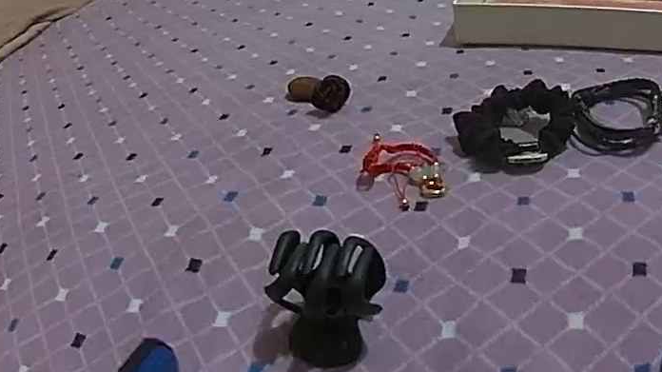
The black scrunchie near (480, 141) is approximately 68 mm in width.
